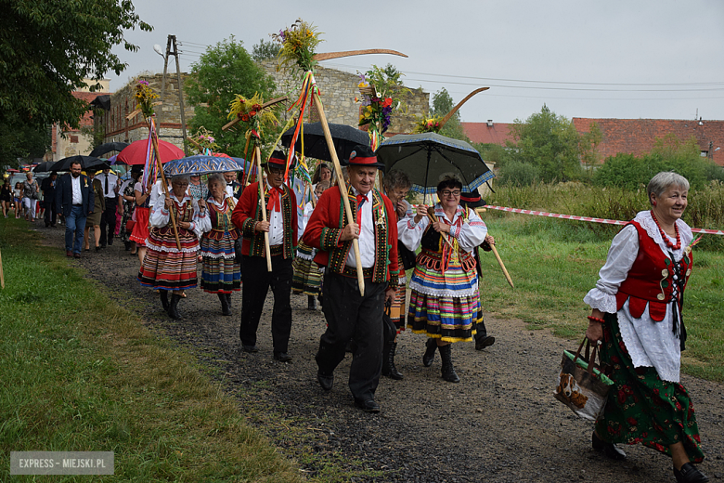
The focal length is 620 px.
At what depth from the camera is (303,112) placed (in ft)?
17.6

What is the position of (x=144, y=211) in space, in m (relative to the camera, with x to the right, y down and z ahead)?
(-4.36, -0.60, 12.31)

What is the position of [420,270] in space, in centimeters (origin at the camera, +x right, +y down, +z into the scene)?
(55, 27, 571)

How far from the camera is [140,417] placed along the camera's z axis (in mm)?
4016

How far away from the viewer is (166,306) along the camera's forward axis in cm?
799

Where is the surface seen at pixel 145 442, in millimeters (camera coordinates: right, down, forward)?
(-1287, 1193, 3654)

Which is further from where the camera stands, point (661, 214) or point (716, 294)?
point (716, 294)

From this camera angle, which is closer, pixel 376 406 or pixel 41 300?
pixel 376 406

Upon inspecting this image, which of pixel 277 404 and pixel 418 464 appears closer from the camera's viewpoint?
pixel 418 464

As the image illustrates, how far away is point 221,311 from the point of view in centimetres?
841

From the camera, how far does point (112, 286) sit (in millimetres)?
9695

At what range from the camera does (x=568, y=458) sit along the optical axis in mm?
4055

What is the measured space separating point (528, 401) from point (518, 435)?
0.80 metres

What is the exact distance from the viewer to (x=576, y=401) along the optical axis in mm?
3877

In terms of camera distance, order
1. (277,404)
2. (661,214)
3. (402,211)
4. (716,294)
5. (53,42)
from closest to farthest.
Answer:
(661,214), (277,404), (402,211), (716,294), (53,42)

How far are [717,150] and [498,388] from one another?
5552cm

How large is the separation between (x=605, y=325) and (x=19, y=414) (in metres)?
3.70

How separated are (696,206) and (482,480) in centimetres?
1502

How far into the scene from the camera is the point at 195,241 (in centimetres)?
793

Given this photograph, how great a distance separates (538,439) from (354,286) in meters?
1.74

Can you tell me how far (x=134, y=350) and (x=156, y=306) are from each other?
8.91 feet

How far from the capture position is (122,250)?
597 inches

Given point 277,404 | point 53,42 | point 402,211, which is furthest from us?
point 53,42
